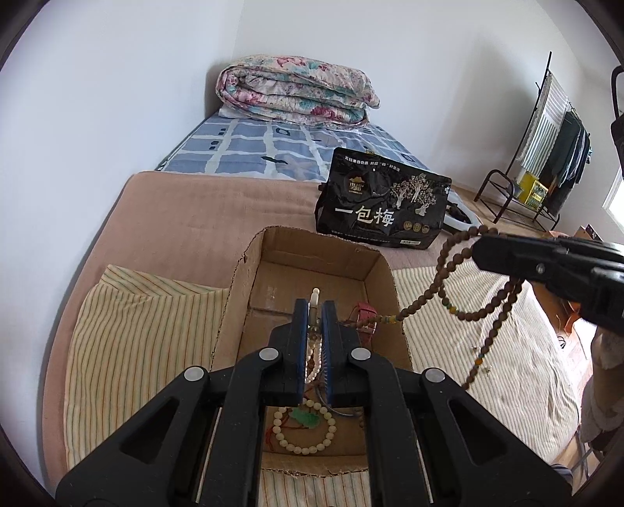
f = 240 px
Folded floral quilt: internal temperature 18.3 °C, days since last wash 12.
- How much more distant from the viewpoint is the open cardboard box at (384, 273) than the spot at (367, 312) (m)? Return JSON.
- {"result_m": 0.059}
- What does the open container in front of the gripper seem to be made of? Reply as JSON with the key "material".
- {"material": "cardboard"}
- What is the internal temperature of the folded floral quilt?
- The quilt's internal temperature is 18.3 °C.
- At what distance from the camera does the striped cloth at (144, 343) appear (m)? Return JSON.
- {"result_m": 0.198}
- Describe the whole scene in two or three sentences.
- A black gripper reaches over a bed where an open brown box holds beaded jewellery. A black bag with white Chinese characters sits behind the box, and a folded floral quilt lies at the far end of the bed. Another black gripper arm on the right has a string of brown beads hanging from it, and clothes hang on a rack in the background.
- camera to the black snack bag at (384, 199) distance pls
Answer in m. Return JSON.
- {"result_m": 0.394}
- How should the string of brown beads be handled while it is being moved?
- Lift slowly and avoid snagging it.
